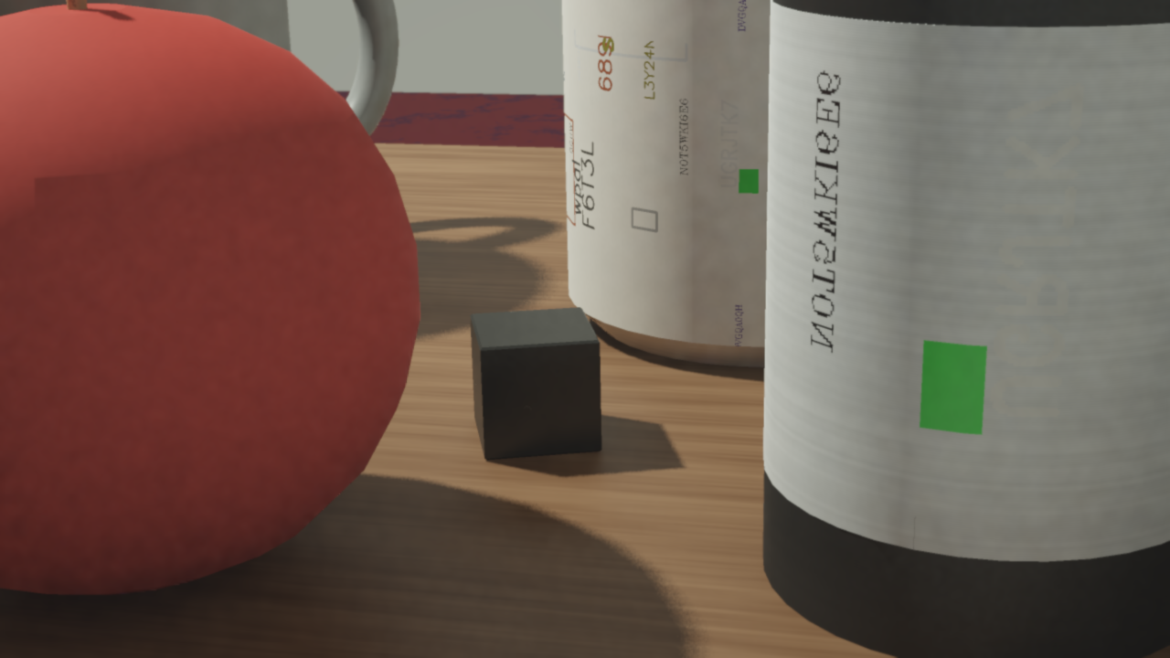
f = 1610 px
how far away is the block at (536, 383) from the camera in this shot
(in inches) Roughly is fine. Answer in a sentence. The distance from the camera to the block at (536, 383) is 10 inches.
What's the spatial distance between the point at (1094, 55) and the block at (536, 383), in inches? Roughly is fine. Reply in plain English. Straight-line distance, the point at (1094, 55) to the block at (536, 383): 4 inches.
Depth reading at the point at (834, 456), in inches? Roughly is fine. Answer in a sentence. The range from the camera to the point at (834, 456) is 8 inches.
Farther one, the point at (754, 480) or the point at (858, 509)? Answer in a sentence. Comparing the point at (754, 480) with the point at (858, 509), the object at greater depth is the point at (754, 480).
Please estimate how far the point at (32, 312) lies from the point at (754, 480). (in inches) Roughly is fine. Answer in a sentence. Going straight from the point at (32, 312) to the point at (754, 480) covers 5 inches.
